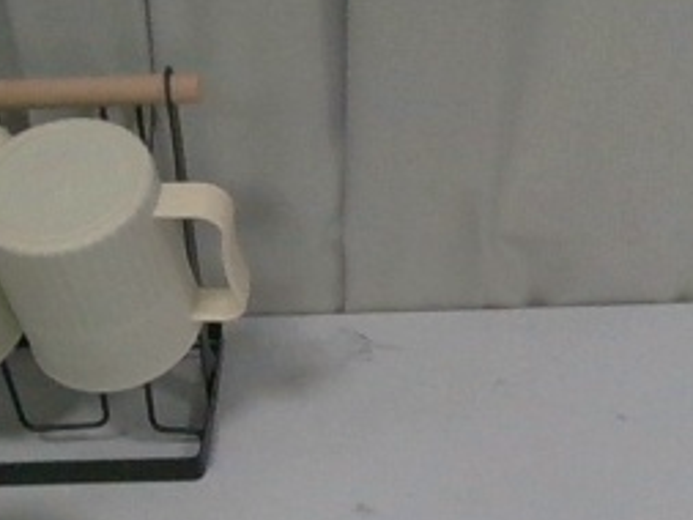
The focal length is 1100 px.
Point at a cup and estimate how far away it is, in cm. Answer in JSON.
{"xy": [72, 212], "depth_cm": 43.4}
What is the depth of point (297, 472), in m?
0.533
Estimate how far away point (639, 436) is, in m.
0.552
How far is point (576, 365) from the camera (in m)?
0.607
